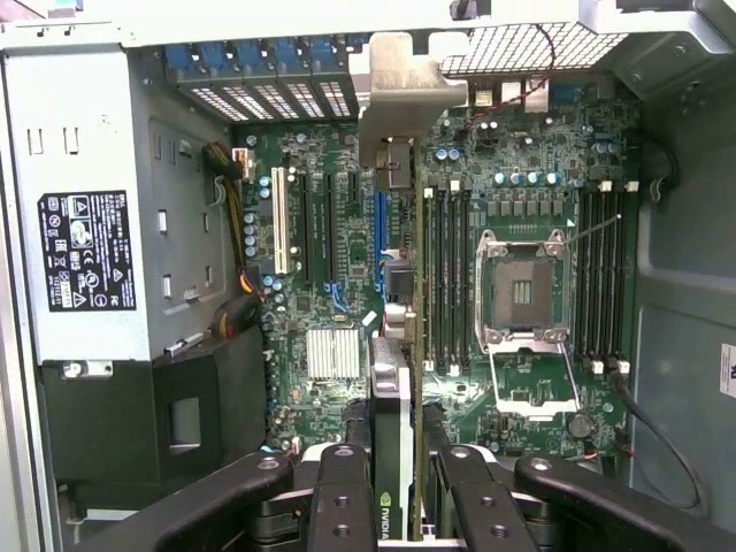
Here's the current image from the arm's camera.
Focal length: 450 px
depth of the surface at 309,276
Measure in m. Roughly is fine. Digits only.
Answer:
0.38
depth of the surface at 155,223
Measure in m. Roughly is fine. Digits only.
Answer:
0.26
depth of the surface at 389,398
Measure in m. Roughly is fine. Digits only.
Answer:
0.13
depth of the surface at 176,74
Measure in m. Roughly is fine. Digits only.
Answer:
0.26
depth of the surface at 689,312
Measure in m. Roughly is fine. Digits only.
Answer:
0.30
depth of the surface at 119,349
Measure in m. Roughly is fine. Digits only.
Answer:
0.25
